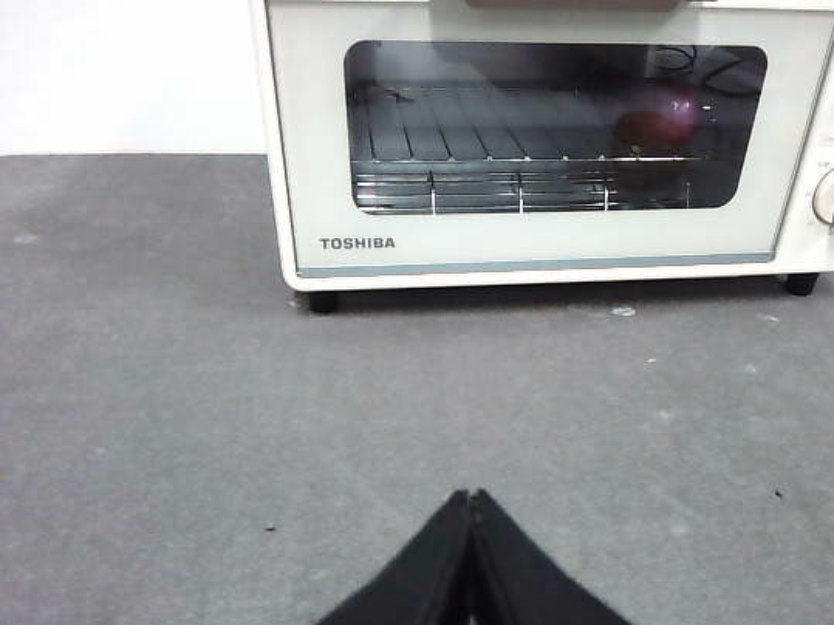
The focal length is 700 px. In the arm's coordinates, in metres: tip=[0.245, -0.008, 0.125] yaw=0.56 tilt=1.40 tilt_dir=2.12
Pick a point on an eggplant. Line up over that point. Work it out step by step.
Eggplant: at (659, 126)
Going straight down, the gripper lands: below the image
Offset right in the image ≈ 0.103 m
Offset up in the image ≈ 0.306 m
Image right, in the arm's axes = (cos(yaw), sin(yaw)) = (cos(0.56), sin(0.56)) = (0.847, 0.531)
Image up, in the arm's axes = (-sin(yaw), cos(yaw)) = (-0.531, 0.847)
Move = offset right × image right + offset up × image up = 0.103 × (0.847, 0.531) + 0.306 × (-0.531, 0.847) = (-0.075, 0.314) m
Goal = tip + move = (0.245, -0.008) + (-0.075, 0.314) = (0.170, 0.306) m
Length of the move = √((-0.075)² + 0.314²) = 0.323 m
Lined up already (within 0.02 m)? 0.323 ≥ 0.02, so no
